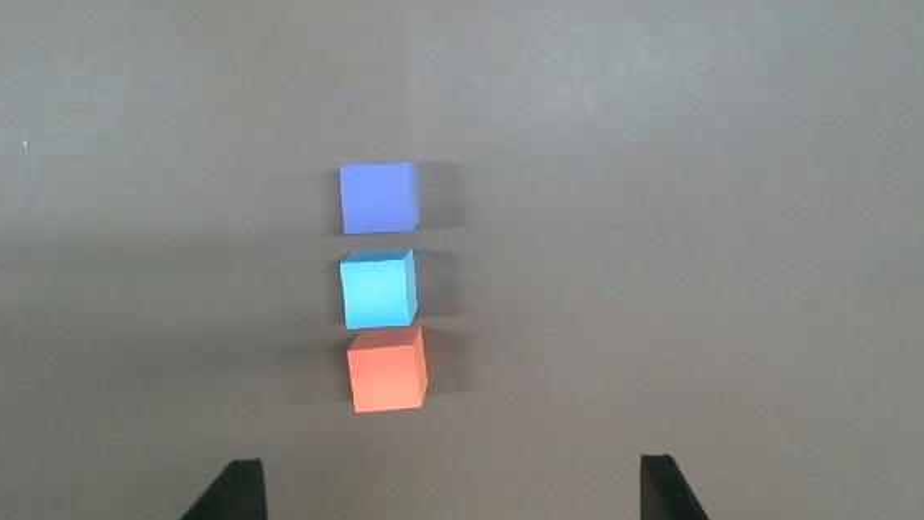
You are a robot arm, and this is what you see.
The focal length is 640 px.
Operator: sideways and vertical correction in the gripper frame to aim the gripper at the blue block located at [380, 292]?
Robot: 3.5 in left / 1.5 in down
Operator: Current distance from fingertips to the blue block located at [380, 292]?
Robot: 16.5 in
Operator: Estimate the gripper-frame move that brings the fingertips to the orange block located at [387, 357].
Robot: 3.4 in left / 4.0 in down / 16.3 in forward
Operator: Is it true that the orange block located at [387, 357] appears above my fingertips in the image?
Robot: yes
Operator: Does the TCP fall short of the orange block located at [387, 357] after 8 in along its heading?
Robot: yes
